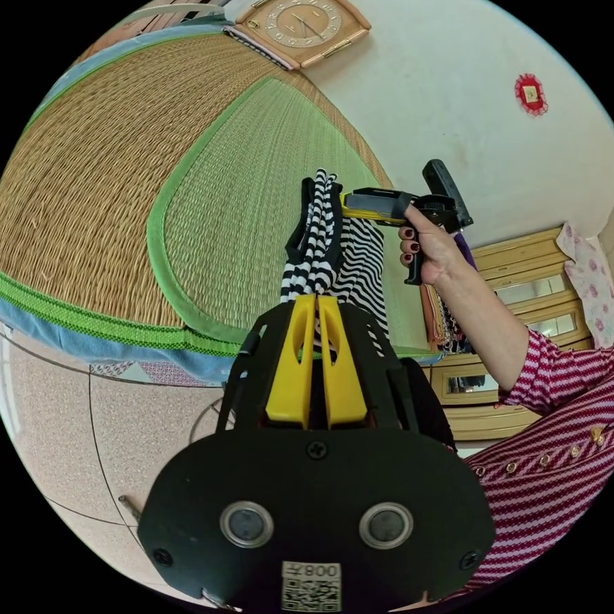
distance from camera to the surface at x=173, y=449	21 inches.
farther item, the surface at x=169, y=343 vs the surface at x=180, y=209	The surface at x=180, y=209.
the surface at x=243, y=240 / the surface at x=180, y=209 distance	3 inches.
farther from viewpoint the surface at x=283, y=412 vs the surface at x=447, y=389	The surface at x=447, y=389.
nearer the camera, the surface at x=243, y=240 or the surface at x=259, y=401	The surface at x=259, y=401.
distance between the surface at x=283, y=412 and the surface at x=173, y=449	34 inches.
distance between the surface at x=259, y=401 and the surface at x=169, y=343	5 inches.
